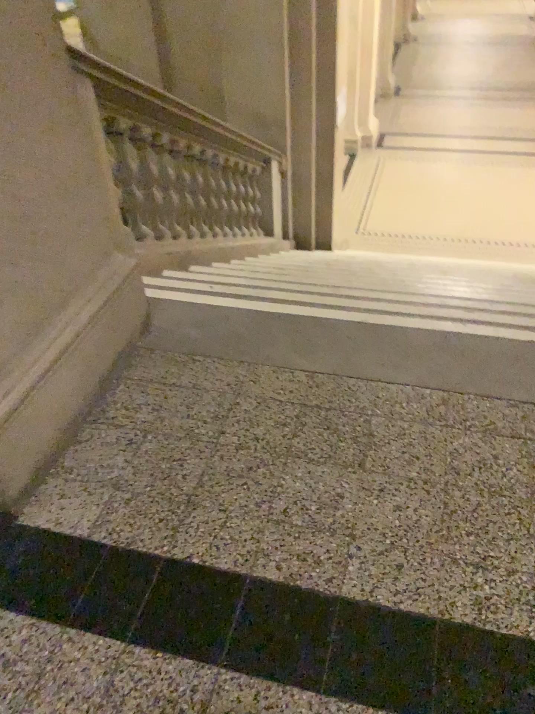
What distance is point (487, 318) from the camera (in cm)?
235

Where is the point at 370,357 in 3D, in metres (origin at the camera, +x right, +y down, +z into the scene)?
(0.33, 0.02, 1.88)

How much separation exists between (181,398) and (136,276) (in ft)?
1.63

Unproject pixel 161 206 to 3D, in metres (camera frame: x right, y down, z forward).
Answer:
(-0.57, -0.78, 3.23)

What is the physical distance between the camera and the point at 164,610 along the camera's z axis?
4.12 ft

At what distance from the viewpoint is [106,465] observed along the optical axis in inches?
62.2

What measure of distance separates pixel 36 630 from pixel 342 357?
44.3 inches

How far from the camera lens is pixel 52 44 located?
1.44m

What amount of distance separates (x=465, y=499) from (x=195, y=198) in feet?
8.88

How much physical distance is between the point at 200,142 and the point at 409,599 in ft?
9.99

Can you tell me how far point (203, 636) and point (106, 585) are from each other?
255 millimetres

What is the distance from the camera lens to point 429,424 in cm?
165

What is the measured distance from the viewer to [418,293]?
2.77 metres

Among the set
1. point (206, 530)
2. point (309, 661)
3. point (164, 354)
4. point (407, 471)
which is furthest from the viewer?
point (164, 354)

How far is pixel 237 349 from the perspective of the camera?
1927 mm

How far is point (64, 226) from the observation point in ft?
5.12

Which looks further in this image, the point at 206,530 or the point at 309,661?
the point at 206,530

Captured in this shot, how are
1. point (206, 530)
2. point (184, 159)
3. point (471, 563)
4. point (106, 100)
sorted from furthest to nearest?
point (184, 159) > point (106, 100) > point (206, 530) > point (471, 563)

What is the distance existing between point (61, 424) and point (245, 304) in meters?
0.85

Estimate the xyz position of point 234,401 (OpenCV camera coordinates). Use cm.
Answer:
(-10, 16, 176)

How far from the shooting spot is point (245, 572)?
1316 millimetres

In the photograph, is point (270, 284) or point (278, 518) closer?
point (278, 518)

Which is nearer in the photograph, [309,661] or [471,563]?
[309,661]
